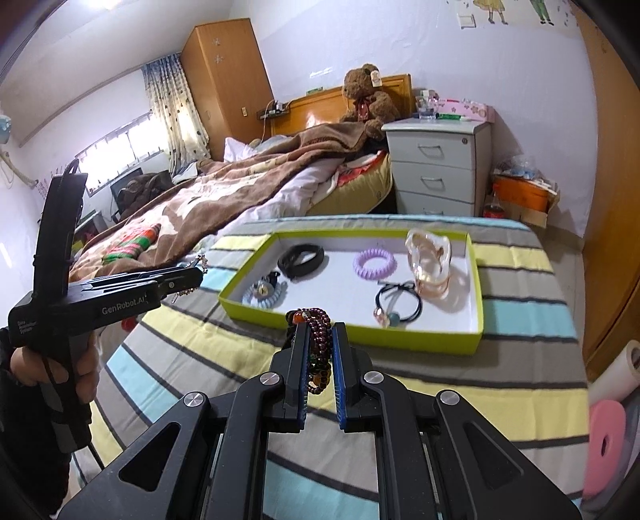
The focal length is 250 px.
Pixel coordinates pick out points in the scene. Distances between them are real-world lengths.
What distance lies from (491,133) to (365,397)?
54.26 inches

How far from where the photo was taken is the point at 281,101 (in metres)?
1.904

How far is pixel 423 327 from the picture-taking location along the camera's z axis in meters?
0.213

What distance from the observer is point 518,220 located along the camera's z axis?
817 mm

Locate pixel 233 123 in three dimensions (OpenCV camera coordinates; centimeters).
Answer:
(-76.8, -131.2, 184.0)

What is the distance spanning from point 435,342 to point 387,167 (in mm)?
1005

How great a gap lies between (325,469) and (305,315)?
121 mm

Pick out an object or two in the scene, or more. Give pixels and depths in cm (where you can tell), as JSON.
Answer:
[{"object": "black hair tie", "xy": [398, 306]}, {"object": "black band", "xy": [300, 256]}, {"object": "purple coil tie", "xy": [374, 262]}, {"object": "blue coil tie", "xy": [275, 297]}, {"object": "dark beaded bracelet", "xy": [318, 340]}, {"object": "green tray", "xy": [478, 304], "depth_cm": 18.1}]

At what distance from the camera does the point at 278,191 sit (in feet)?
2.619

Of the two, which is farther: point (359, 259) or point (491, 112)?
point (491, 112)

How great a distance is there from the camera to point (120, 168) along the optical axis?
6.202ft

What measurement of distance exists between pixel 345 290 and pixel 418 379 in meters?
0.133

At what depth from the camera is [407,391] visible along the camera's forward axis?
2.75 inches

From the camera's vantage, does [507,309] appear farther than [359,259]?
No

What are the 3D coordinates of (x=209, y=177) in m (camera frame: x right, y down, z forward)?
(-0.787, -0.658, 1.563)

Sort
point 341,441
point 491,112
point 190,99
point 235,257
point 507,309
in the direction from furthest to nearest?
1. point 190,99
2. point 491,112
3. point 235,257
4. point 507,309
5. point 341,441

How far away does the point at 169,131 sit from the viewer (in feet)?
6.604

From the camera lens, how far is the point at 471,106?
0.778 m
